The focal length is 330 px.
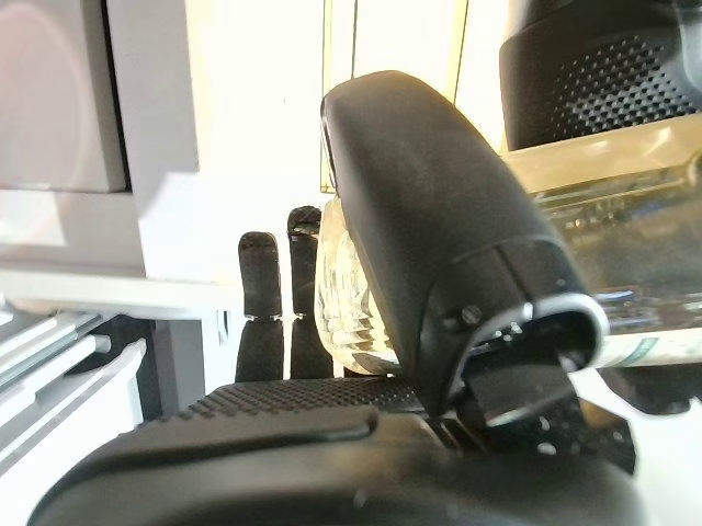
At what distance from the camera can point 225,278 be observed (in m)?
0.227

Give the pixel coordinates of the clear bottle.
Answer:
(647, 219)

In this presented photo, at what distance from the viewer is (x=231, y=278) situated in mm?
227

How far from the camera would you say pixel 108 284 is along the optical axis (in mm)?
245
